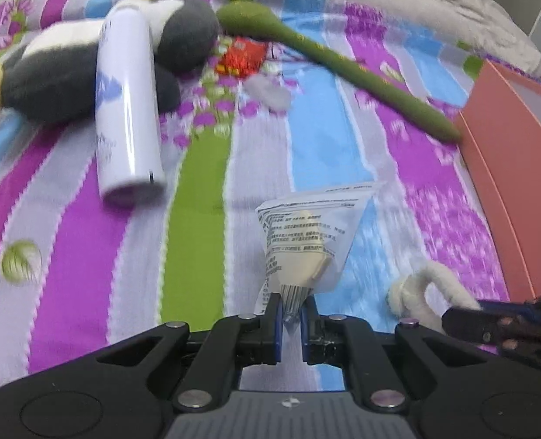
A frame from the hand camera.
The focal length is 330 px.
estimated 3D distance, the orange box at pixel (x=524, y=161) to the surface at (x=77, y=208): 0.407 metres
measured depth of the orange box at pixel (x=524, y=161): 0.235 metres
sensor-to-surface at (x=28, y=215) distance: 0.235 metres
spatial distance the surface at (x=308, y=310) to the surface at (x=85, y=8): 0.707 metres
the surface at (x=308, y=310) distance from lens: 0.123 metres
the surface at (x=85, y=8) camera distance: 0.480 metres
